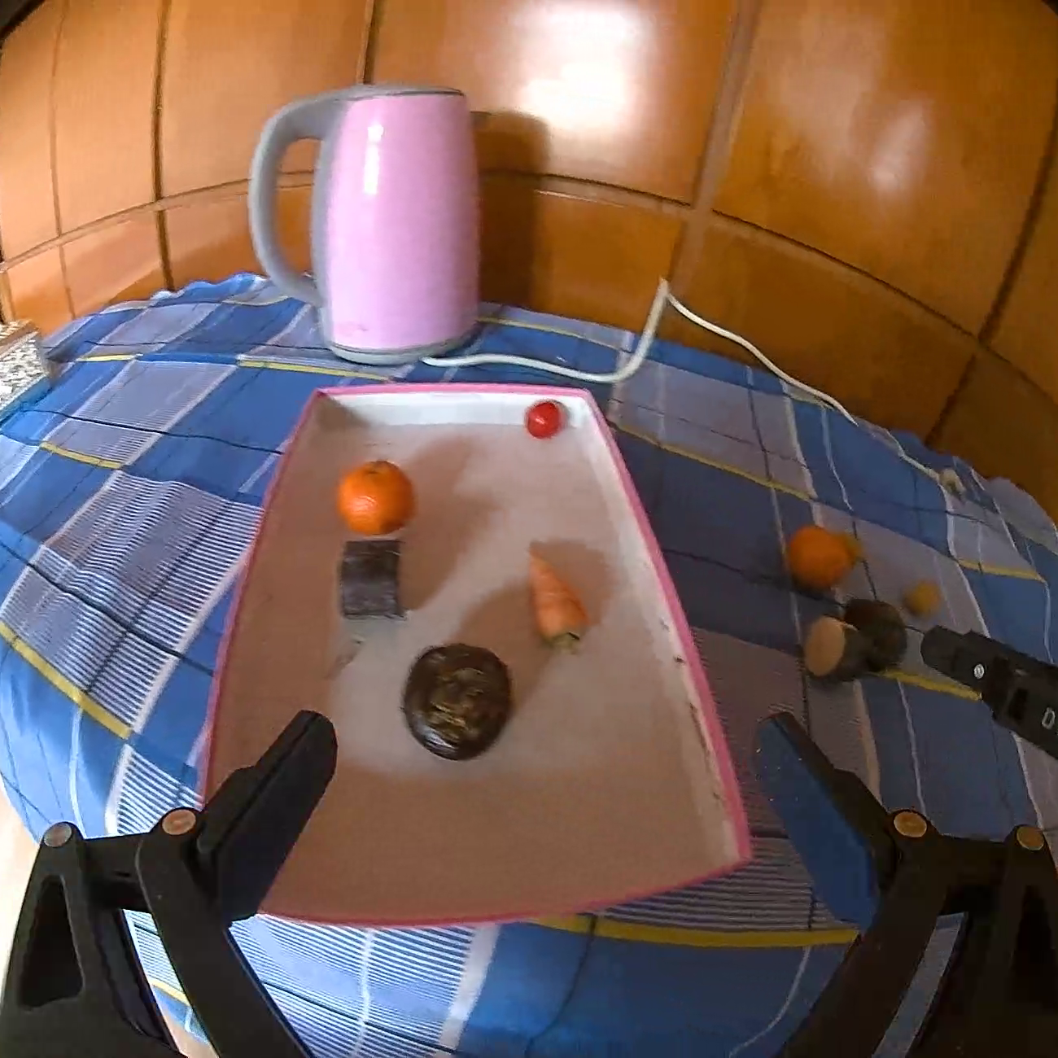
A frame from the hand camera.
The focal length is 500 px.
Planning a pinch grasp on the dark lumpy fruit at (458, 688): how wide is it, in centimeters? Roughly is fine. Write numbers in words.
Answer:
four centimetres
What's nearer the camera in this picture, the red tomato or the pink tray?
Answer:
the pink tray
